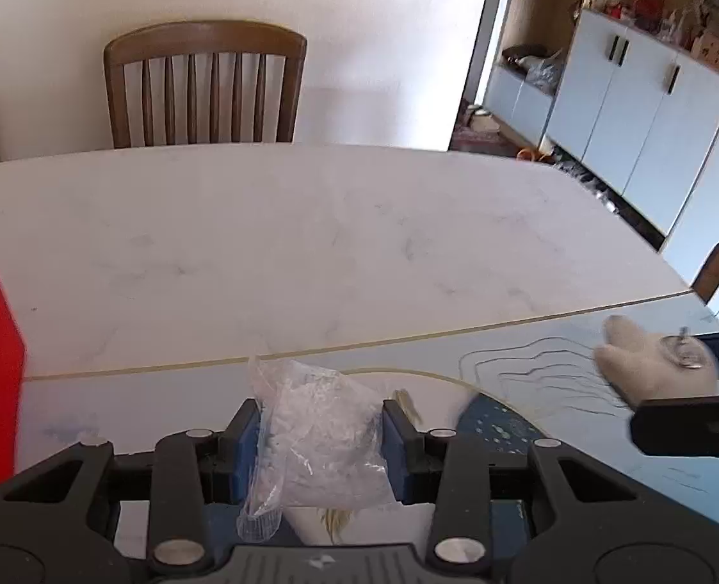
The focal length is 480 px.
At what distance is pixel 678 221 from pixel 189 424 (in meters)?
2.20

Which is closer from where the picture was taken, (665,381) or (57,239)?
(665,381)

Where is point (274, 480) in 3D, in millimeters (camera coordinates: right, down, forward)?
(-24, 55, 131)

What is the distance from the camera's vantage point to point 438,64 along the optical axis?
121.7 cm

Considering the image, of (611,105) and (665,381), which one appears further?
(611,105)

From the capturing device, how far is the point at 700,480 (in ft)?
0.88

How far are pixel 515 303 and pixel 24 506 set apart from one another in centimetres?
36.7

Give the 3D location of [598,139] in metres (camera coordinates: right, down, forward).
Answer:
(1.235, -0.775, 2.153)

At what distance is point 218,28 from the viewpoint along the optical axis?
2.907 feet

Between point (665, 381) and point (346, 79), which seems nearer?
point (665, 381)

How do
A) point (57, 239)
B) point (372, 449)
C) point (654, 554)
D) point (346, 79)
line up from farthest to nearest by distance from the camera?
point (346, 79) > point (57, 239) > point (372, 449) > point (654, 554)

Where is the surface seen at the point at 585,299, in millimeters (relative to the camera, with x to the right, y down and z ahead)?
(205, 6, 401)

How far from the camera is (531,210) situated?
1.660 ft

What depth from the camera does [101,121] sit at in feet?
3.23

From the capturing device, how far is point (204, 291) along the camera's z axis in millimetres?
323

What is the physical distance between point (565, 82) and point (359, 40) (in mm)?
1696

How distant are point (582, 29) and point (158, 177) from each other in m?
2.48

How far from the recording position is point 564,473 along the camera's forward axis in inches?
3.43

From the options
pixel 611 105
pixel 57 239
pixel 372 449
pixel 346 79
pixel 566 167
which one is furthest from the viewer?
pixel 566 167

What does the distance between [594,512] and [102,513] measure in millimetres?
84

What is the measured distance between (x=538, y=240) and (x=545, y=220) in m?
0.05

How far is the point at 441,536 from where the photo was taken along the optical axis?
0.06m

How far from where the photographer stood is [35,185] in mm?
386
